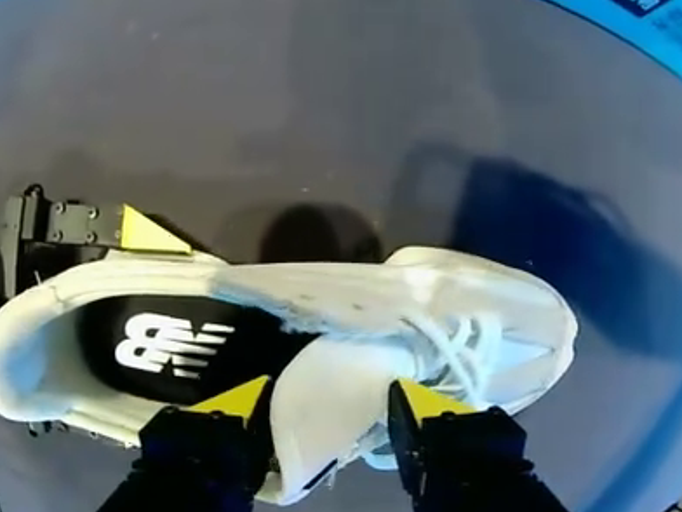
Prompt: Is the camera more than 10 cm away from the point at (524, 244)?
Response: yes

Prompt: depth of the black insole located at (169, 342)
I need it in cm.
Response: 16.0 cm

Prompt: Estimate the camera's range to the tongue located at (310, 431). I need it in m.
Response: 0.105 m

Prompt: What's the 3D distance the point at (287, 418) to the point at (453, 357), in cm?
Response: 6.8 cm

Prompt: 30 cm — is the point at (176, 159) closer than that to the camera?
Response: yes

